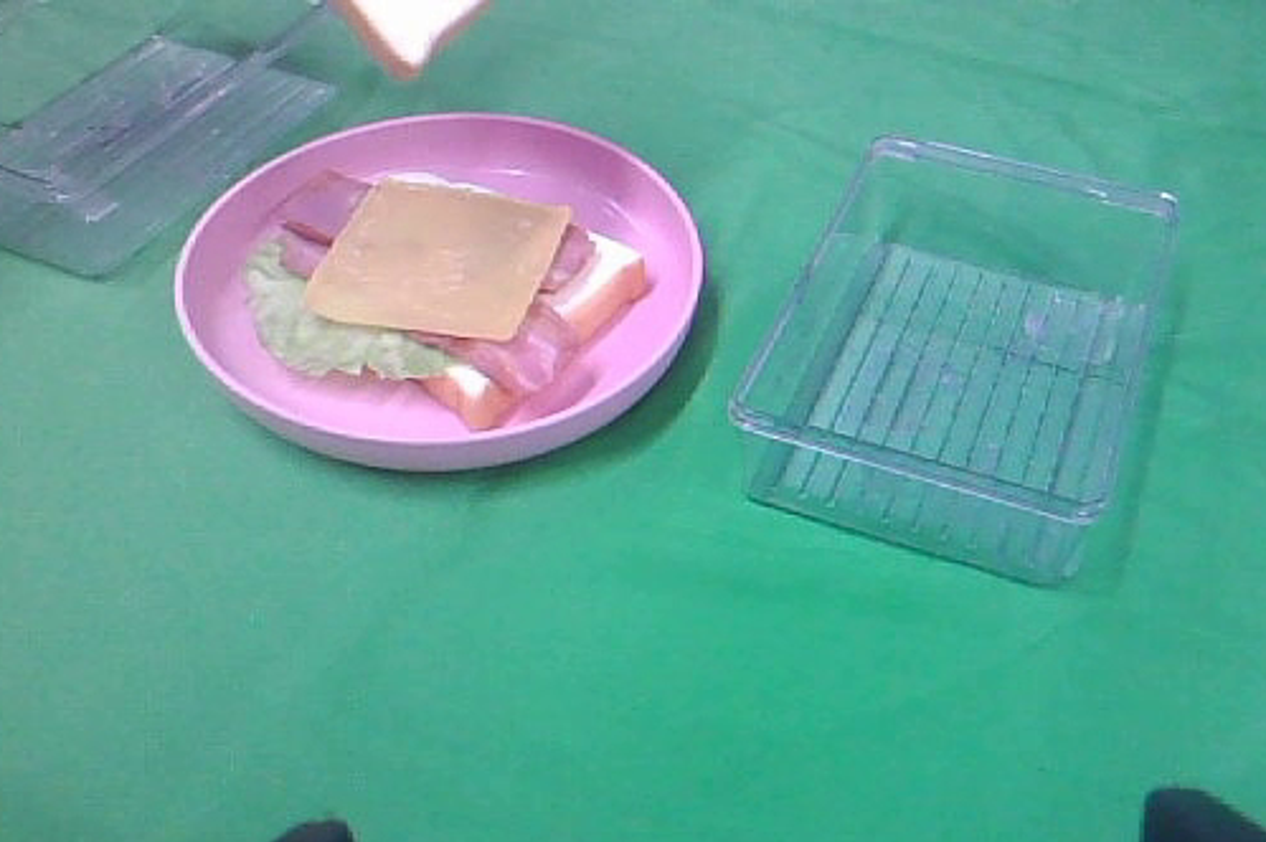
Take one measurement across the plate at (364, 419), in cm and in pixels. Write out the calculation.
Actual span ≈ 20.0 cm
Edges: (176, 292), (698, 292)
Span in pixels = 698 - 176 = 522 px
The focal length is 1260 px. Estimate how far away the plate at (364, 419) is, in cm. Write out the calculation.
Depth = focal length * actual span / span in pixels = 1260 * 20.0 / 522 = 48.3 cm
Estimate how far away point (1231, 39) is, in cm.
69.9
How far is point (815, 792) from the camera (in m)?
0.395
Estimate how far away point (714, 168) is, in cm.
60.6
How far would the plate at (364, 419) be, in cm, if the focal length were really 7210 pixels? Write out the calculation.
Depth = focal length * actual span / span in pixels = 7210 * 20.0 / 522 = 276.2 cm
